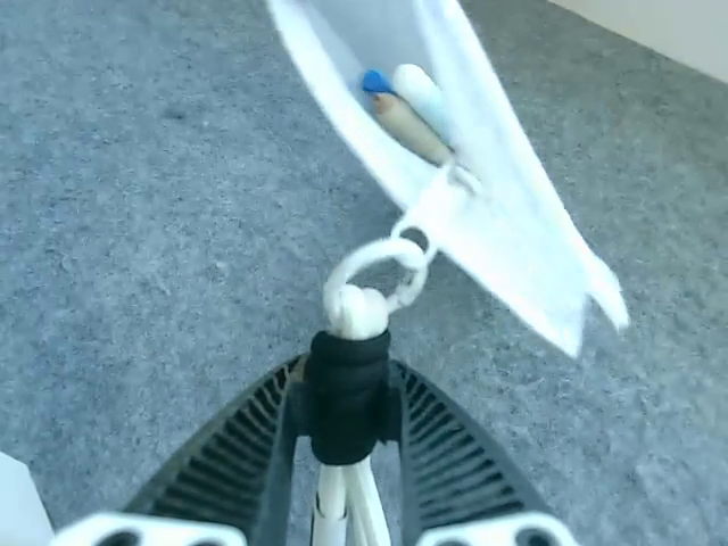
larger camera distance the spot at x=63, y=176 or the spot at x=49, y=90 - the spot at x=49, y=90
the spot at x=9, y=93 camera depth - 38 centimetres
the spot at x=383, y=218 depth (from camera) - 31 centimetres
closest to lens, the spot at x=643, y=61 or the spot at x=596, y=172 - the spot at x=596, y=172
distance from the spot at x=63, y=176 to the spot at x=9, y=93 - 11 centimetres
the spot at x=271, y=413 depth from viewpoint - 10 centimetres
distance the spot at x=383, y=218 to the spot at x=596, y=172 - 14 centimetres
